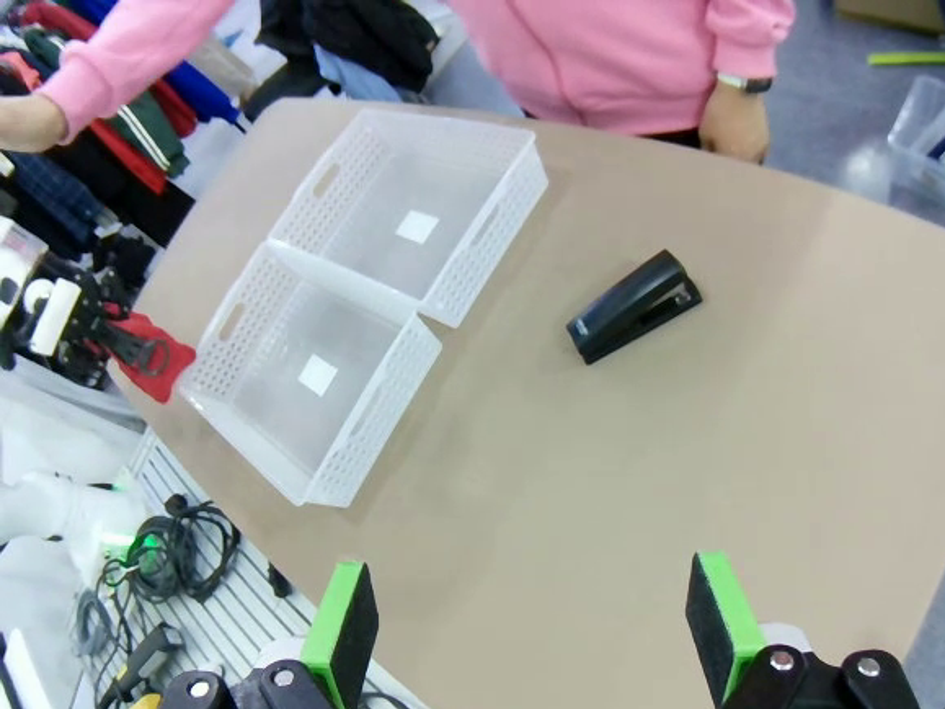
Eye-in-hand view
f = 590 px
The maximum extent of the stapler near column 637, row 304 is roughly 4.3 inches.
